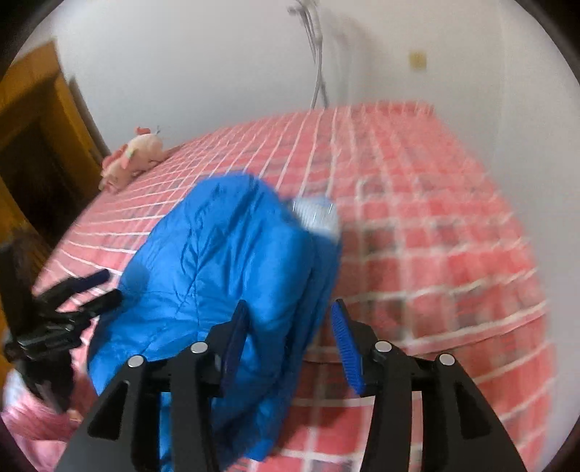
| the spot at [273, 298] z distance from camera | 118 millimeters |
| the spot at [193, 133] z distance from camera | 1187 millimeters |
| lens-to-spot at [433, 259] distance | 215 millimeters |
| depth at the spot at [347, 283] | 226 millimeters |
| the spot at [356, 358] depth from viewpoint | 71 millimeters |
| range the spot at [433, 259] to the spot at [193, 133] | 1445 millimeters |
| depth at the spot at [324, 352] | 185 millimeters |
| the spot at [324, 352] distance from the spot at [356, 358] | 128 millimeters |
